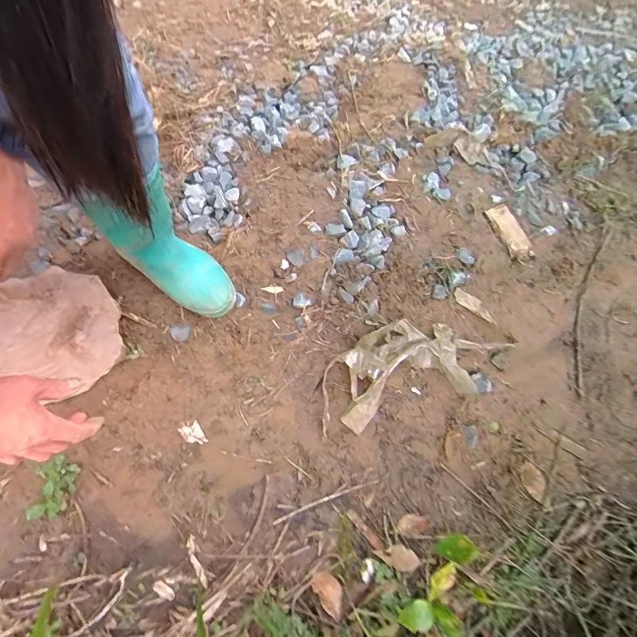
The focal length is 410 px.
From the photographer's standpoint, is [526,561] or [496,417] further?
[496,417]

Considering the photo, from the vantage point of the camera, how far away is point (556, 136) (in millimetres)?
985

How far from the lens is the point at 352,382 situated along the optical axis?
0.69 m

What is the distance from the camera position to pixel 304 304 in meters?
0.72

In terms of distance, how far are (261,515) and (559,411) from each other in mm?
558

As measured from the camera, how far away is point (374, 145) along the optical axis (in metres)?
0.87

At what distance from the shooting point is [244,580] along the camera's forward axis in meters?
0.55

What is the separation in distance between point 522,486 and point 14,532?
0.75 metres

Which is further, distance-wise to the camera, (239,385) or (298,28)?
(298,28)

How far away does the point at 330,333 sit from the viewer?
0.72 meters

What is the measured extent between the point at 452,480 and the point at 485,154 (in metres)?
0.72

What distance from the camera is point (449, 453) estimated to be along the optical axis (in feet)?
2.23

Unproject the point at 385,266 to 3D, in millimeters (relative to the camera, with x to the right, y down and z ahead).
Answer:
(126, -99, 763)

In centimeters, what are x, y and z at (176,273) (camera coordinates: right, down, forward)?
(-22.3, -7.1, 63.8)

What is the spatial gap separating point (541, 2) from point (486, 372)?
127.8 centimetres

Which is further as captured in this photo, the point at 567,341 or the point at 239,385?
the point at 567,341

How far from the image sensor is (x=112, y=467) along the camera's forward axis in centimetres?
60.3

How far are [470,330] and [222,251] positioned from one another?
0.49 metres

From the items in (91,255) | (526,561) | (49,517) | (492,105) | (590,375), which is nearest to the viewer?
(49,517)

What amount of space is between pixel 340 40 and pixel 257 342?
34.37 inches

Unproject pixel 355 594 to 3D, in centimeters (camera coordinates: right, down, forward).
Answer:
(5.0, 37.0, 54.4)

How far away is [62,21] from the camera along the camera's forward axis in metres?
0.11

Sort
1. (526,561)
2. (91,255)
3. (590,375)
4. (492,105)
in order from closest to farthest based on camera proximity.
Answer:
1. (526,561)
2. (91,255)
3. (590,375)
4. (492,105)
